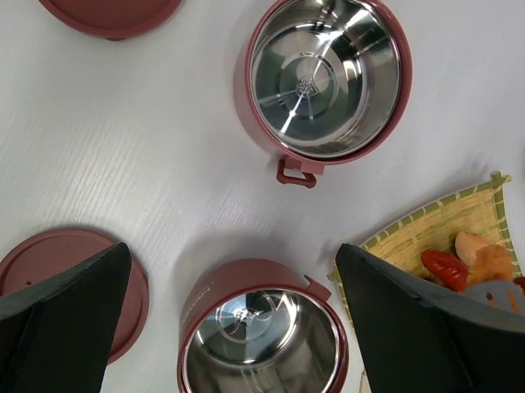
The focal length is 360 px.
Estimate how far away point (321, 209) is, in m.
0.377
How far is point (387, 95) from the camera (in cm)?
32.1
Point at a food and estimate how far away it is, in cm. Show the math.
Position in the image: (440, 264)
Edges: (428, 251), (466, 284)
Size in pixels = √((466 - 428)² + (284 - 251)²) = 50 px
Actual size ≈ 5.0 cm
Distance from the camera = focal length · actual size / size in pixels = 360 · 5.0 / 50 = 36.0 cm
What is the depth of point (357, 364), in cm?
41.6
